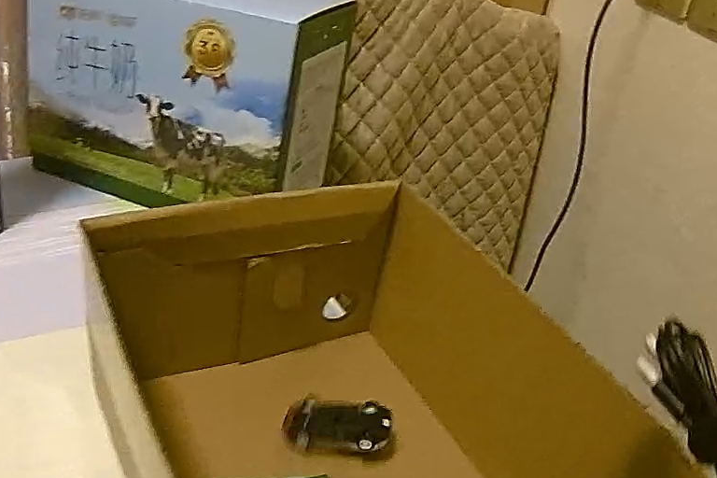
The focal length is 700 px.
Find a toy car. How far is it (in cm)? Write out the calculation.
Pixel: (340, 426)
Edges: (282, 425), (394, 432)
Size in the image = sqrt((394 - 282)^2 + (432 - 425)^2) = 112 px
Physical size: about 6.9 cm
Depth = focal length * physical size / size in the image = 700 * 6.9 / 112 = 43.1 cm
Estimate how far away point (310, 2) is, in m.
0.510
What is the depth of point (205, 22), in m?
0.490
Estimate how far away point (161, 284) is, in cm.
40.4
